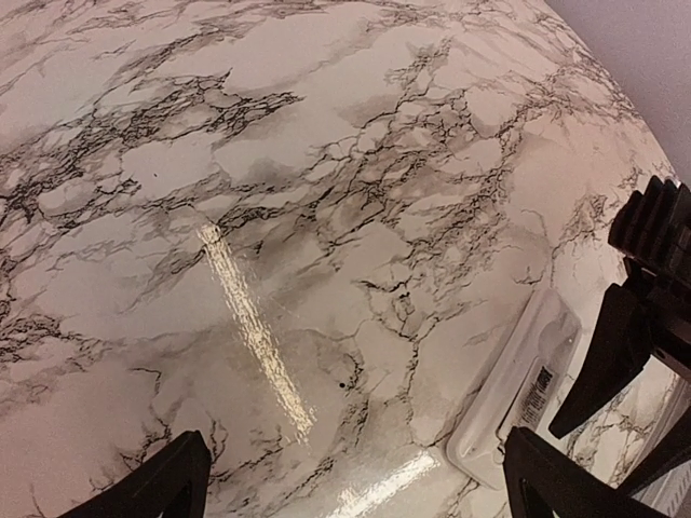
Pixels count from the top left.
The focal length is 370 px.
how far point (283, 345) from point (463, 304)
(a) 0.11 m (b) 0.51 m (c) 0.05 m (d) 0.24 m

(a)

0.37 m: is the remote control at pixel (518, 389) farther than that from the camera?
(a) No (b) Yes

(a)

Tell me the depth offset from point (283, 345) to point (463, 304).
(a) 0.04 m (b) 0.06 m

(a)

